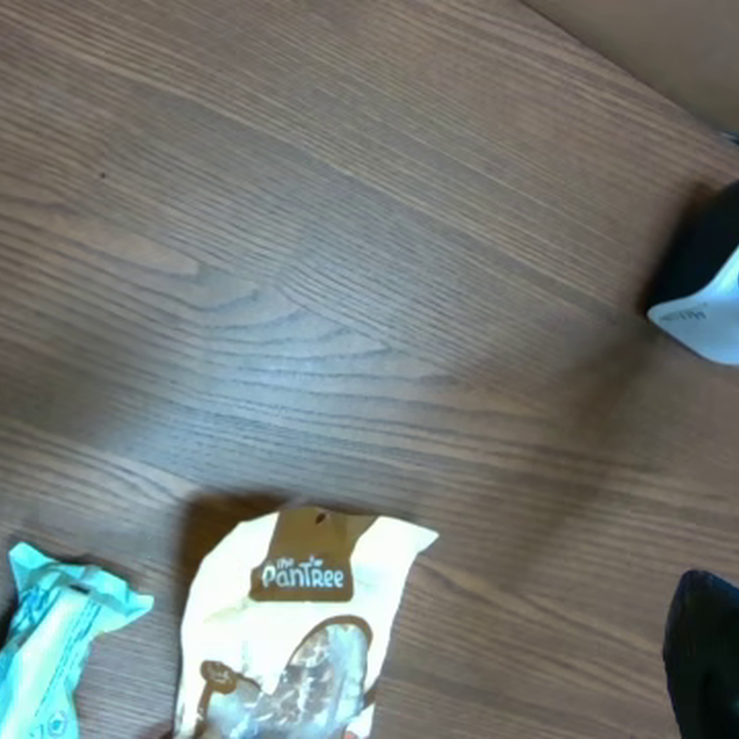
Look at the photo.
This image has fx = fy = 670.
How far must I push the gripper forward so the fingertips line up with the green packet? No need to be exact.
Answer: about 18 centimetres
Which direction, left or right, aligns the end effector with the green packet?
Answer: left
